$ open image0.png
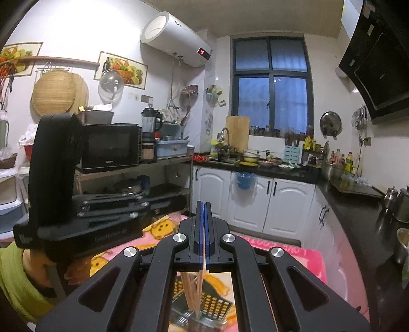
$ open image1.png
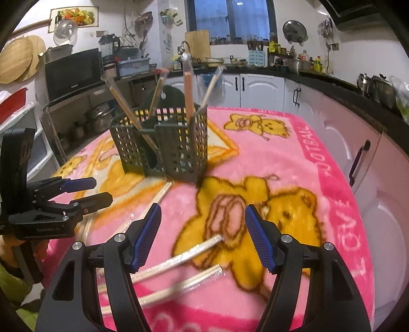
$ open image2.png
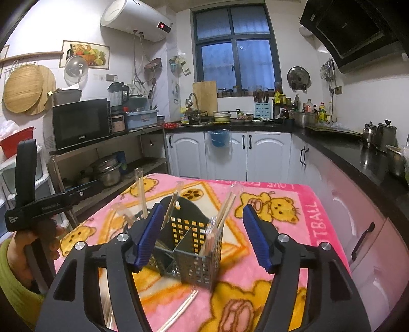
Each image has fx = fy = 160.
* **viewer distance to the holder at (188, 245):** 27 centimetres.
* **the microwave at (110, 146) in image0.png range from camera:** 83 centimetres.
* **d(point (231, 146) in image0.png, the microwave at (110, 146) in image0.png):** 147 centimetres.
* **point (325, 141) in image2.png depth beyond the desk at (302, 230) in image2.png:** 24 centimetres.
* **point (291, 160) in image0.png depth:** 162 centimetres.
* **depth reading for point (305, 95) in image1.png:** 66 centimetres.
